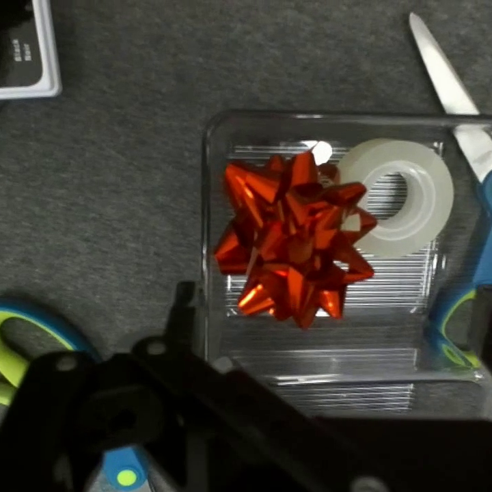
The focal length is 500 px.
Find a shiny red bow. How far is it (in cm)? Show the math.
Pixel: (298, 224)
Edges: (287, 317), (308, 151)
Size in pixels = sqrt((308 - 287)^2 + (317 - 151)^2) = 167 px
Actual size: about 6.3 cm
Depth = focal length * actual size / size in pixels = 500 * 6.3 / 167 = 18.9 cm
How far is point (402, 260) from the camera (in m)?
0.25
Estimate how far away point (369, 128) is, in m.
0.23
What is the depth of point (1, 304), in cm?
23.1
